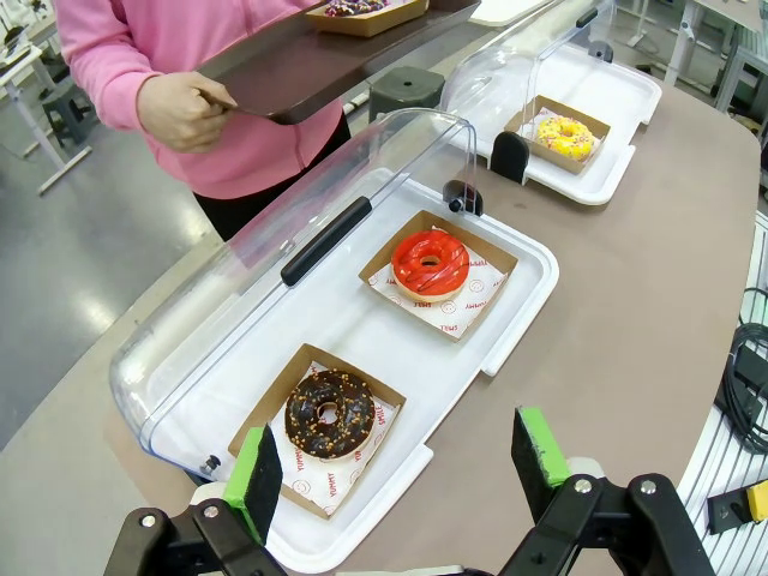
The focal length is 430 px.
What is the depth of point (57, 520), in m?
1.185
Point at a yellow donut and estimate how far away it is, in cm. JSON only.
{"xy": [564, 135], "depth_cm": 61.0}
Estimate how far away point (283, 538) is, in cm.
37.1
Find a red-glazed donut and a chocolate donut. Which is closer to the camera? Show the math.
Red-glazed donut: at (430, 261), depth ≈ 51.0 cm
Chocolate donut: at (327, 441), depth ≈ 40.3 cm
Compare the depths: 40.3 < 51.0
Closer to the camera: chocolate donut
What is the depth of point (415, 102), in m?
1.552
